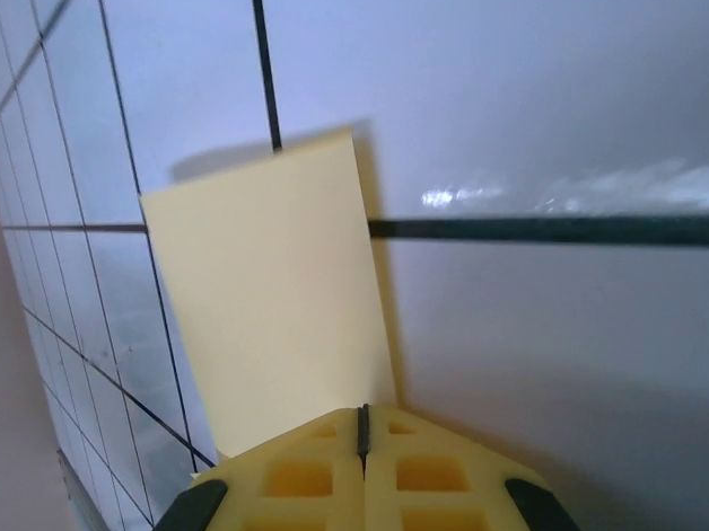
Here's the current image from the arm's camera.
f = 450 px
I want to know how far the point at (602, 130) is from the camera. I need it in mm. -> Depth: 56 millimetres.
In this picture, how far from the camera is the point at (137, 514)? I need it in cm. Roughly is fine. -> Estimated at 32 centimetres.
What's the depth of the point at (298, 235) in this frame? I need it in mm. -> Roughly 100 millimetres from the viewpoint.
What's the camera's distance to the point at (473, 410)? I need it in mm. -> Maybe 80 millimetres.
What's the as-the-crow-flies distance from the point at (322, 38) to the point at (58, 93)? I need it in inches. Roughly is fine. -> Around 8 inches.
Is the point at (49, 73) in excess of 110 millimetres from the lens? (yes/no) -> Yes
